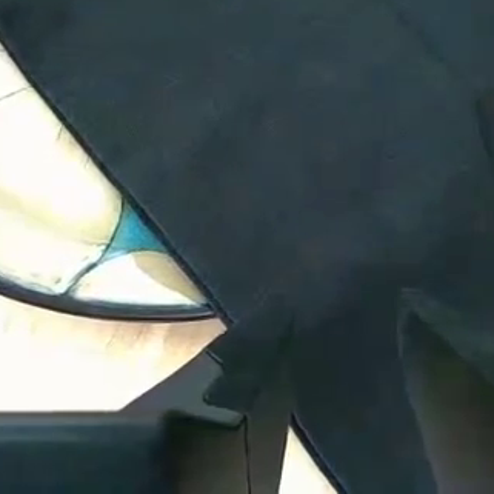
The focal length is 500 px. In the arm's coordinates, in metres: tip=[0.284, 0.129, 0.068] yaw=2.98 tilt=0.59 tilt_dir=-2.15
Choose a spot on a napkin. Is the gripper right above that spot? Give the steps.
Napkin: at (391, 140)
Spot straight below the gripper: (287, 311)
Gap right in the picture ~ 0.036 m
Gap up in the picture ~ 0.061 m
Picture right, in the arm's axes = (cos(yaw), sin(yaw)) = (cos(2.98), sin(2.98)) = (-0.987, 0.161)
Picture up, in the arm's axes = (-sin(yaw), cos(yaw)) = (-0.161, -0.987)
Move = gap right * picture right + gap up * picture up = 0.036 * (-0.987, 0.161) + 0.061 * (-0.161, -0.987) = (-0.045, -0.054) m
Goal = tip + move = (0.284, 0.129) + (-0.045, -0.054) = (0.239, 0.075) m
Distance to move = sqrt((-0.045)**2 + (-0.054)**2) = 0.070 m
Lined up (within 0.02 m)? 0.070 >= 0.02, so no
